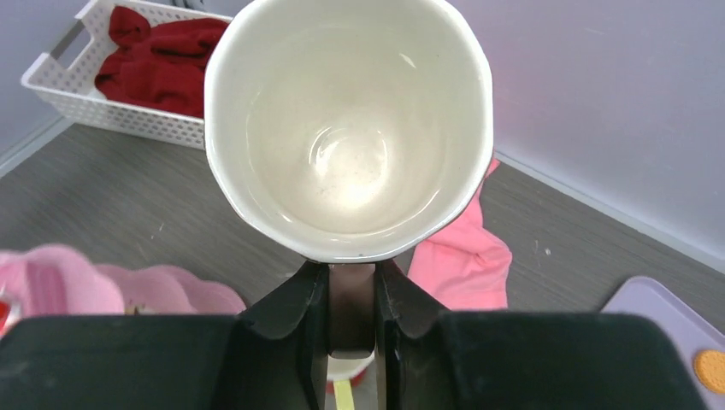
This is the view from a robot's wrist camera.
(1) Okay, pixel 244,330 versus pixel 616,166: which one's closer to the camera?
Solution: pixel 244,330
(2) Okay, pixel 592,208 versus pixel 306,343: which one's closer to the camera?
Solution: pixel 306,343
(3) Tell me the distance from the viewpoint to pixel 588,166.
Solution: approximately 520 millimeters
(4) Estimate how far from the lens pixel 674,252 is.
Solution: approximately 520 millimeters
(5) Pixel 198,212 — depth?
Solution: approximately 514 millimeters
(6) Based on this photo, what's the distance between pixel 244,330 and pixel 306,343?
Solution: approximately 28 millimeters
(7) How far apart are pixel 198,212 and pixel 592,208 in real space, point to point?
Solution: approximately 571 millimeters
